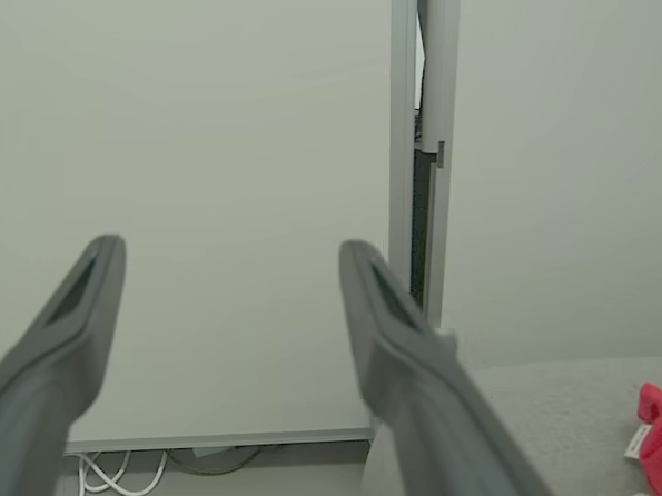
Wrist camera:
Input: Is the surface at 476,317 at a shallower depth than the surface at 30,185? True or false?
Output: False.
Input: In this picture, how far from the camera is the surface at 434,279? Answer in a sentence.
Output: The camera sees the surface at 434,279 at a depth of 0.777 m.
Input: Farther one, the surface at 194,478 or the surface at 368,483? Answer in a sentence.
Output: Between the surface at 368,483 and the surface at 194,478, the one that lies farther from the camera is the surface at 194,478.
